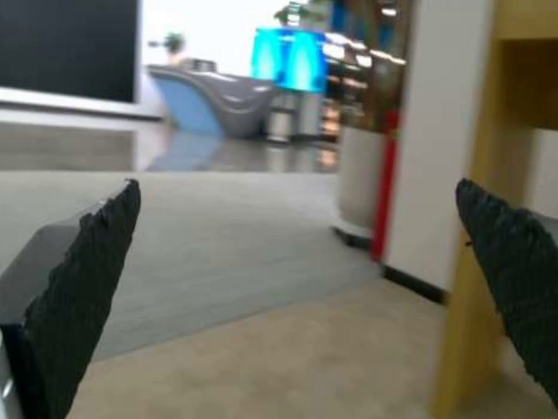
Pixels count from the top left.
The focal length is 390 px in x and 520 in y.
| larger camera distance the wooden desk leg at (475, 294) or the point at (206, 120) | point at (206, 120) |
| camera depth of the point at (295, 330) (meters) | 1.190 |
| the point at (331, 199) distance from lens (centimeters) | 311.9 |
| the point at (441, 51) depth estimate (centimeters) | 149.5 |
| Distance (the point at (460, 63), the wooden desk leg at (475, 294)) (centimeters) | 81.2 |
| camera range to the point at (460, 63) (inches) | 56.8 |
